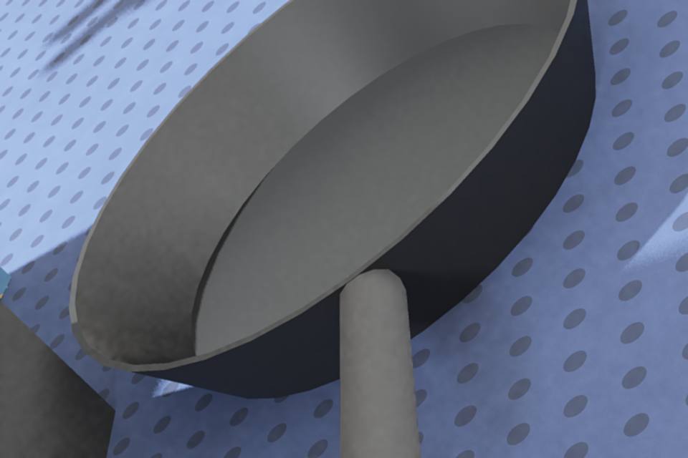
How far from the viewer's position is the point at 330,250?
0.761 metres

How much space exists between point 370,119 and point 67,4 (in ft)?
1.459

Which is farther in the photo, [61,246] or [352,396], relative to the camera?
[61,246]

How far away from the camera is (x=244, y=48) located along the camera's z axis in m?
0.854

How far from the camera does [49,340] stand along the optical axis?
881 millimetres

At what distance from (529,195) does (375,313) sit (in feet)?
0.305

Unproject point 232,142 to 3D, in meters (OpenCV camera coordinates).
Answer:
(-0.047, -0.036, 0.849)

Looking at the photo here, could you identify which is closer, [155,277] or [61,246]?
[155,277]

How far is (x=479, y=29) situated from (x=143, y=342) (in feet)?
0.614

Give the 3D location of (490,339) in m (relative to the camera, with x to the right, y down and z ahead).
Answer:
(0.048, 0.036, 0.654)

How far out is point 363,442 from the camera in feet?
1.730

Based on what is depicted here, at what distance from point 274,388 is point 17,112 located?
473 mm

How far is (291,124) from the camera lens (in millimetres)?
851

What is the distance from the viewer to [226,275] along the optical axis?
2.637ft

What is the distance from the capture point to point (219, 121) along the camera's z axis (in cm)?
85.0

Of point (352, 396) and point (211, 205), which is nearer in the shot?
point (352, 396)

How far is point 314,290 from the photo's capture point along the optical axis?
747 mm
